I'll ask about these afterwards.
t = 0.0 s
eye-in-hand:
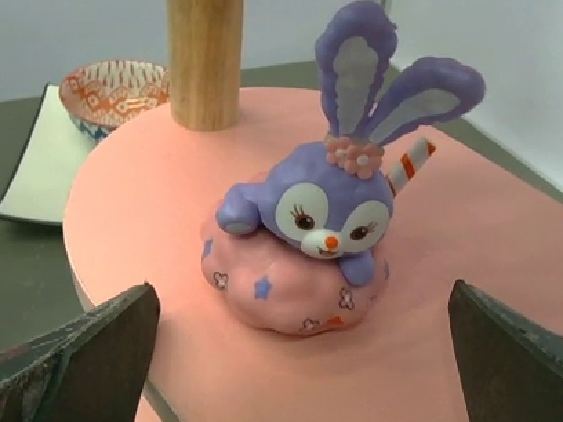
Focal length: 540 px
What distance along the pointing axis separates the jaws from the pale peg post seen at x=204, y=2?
10.9 cm

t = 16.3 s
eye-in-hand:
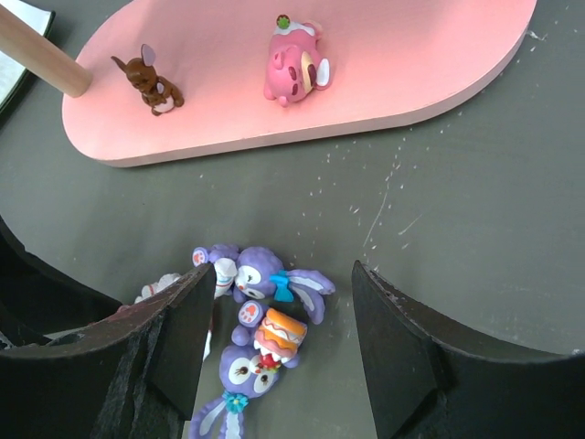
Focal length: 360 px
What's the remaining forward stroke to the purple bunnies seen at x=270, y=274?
3.6 cm

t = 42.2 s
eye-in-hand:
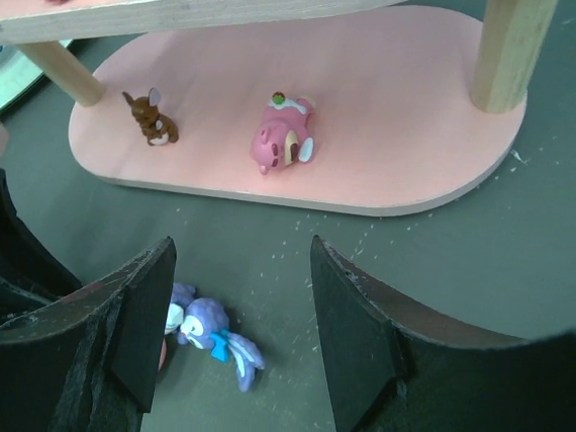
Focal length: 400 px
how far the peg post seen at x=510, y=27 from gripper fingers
17.3 cm

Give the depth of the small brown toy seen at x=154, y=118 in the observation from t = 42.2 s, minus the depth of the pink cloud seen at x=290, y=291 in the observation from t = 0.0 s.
17.7 cm

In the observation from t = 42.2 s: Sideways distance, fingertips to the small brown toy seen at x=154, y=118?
left: 7.4 cm

